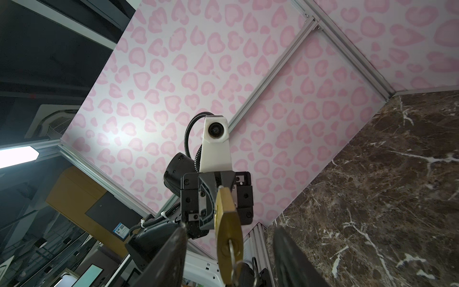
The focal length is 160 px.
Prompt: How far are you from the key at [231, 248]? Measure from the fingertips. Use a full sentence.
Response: The separation between the fingertips and the key at [231, 248] measures 0.012 meters.

